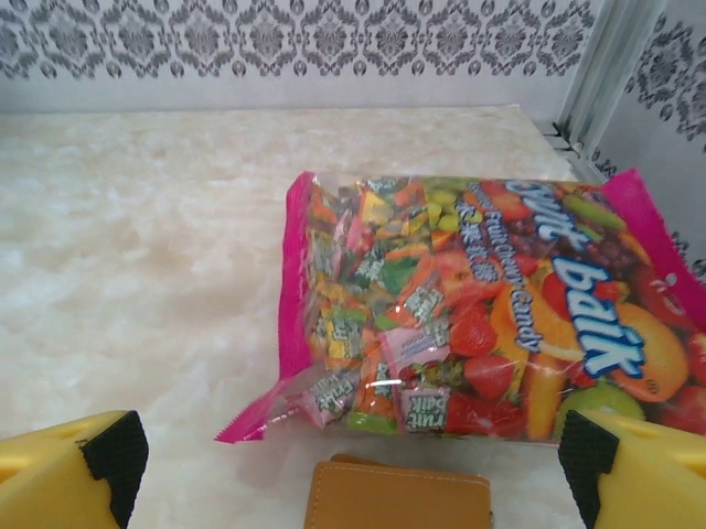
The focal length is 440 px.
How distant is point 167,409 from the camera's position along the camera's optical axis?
222 mm

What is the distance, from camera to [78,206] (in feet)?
1.096

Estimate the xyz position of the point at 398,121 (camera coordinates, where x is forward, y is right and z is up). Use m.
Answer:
(0.450, 0.047, 0.153)

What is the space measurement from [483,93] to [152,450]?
1.487ft

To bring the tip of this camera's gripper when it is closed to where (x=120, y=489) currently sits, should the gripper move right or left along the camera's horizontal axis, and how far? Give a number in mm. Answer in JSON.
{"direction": "left", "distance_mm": 47}

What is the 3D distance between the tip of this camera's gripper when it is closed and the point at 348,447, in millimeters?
130

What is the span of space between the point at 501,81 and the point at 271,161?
0.875ft

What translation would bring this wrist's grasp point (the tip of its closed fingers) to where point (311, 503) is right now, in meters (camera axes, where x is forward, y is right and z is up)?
(0.089, -0.018, -0.064)

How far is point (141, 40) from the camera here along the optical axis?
0.401m

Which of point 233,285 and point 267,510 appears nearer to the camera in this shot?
point 267,510

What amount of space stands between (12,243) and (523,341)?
0.339m

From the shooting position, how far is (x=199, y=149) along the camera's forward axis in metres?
0.398

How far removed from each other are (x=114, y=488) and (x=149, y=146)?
380 mm

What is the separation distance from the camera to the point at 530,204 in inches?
10.63

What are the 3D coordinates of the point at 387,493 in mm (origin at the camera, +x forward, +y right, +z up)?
(186, 15, -96)

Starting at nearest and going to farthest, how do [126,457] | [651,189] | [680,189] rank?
[126,457]
[680,189]
[651,189]

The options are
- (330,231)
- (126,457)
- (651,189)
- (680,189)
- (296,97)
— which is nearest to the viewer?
(126,457)

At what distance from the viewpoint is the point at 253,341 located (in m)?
0.254

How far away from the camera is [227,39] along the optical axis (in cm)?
40.8

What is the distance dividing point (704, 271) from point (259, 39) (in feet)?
1.404

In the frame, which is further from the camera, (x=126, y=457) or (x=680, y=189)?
(x=680, y=189)

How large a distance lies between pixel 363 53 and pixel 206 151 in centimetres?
18.3

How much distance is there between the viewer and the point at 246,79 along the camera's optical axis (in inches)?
17.21

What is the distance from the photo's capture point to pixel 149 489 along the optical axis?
0.195m

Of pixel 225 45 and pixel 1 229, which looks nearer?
pixel 1 229

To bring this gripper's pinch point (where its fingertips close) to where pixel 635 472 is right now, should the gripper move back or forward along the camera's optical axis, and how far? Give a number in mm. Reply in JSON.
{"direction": "back", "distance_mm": 22}

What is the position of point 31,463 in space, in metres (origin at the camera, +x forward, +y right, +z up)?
(0.069, -0.052, -0.031)
